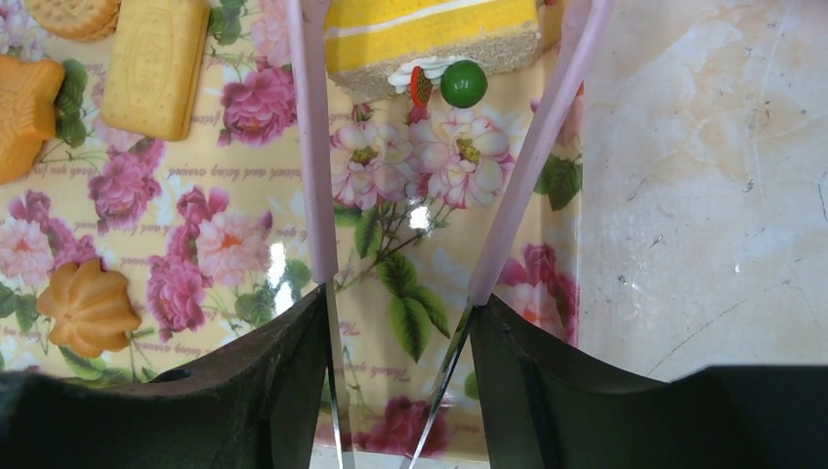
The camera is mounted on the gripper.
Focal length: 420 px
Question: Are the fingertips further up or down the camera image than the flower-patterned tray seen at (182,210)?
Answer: down

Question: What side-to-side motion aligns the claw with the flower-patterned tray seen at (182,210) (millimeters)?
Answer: left: 92

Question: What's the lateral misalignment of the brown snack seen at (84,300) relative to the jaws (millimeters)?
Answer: left: 132

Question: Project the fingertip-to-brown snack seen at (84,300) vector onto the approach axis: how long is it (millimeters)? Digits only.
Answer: 11

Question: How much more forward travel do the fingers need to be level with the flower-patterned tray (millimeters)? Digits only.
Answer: 40

